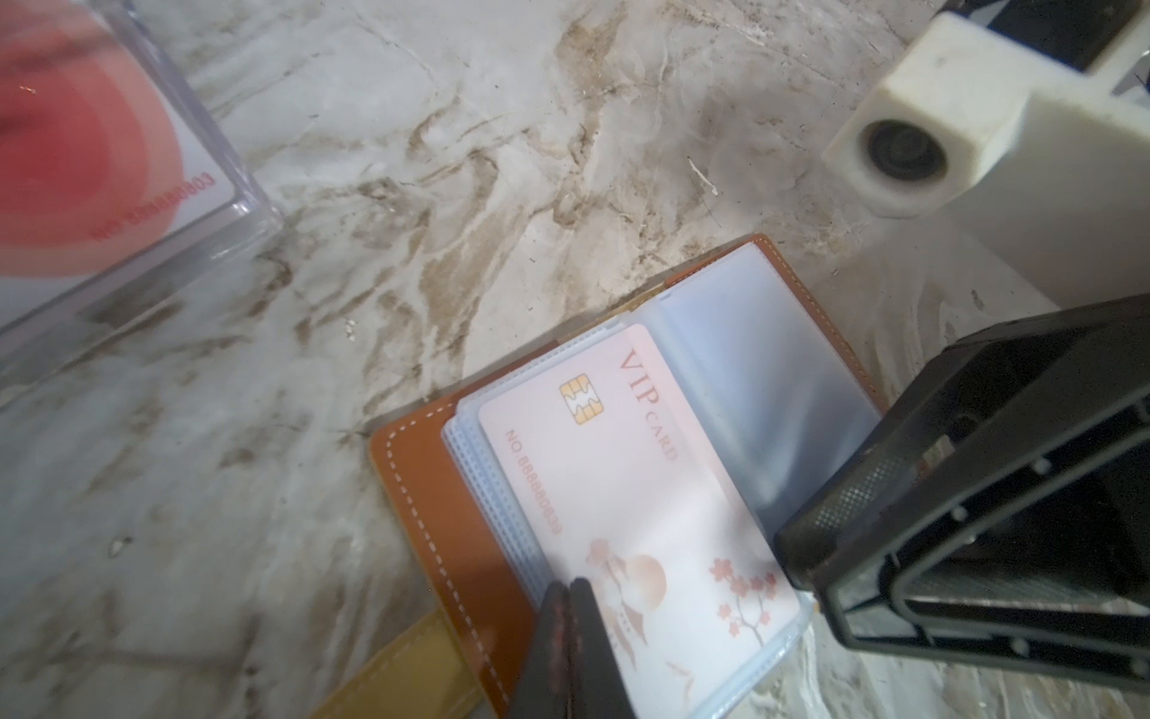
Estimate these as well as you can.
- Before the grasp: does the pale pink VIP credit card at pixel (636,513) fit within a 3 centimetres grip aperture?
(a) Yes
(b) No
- b
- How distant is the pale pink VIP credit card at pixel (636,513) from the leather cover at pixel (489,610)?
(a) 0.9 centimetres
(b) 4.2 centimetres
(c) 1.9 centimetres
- b
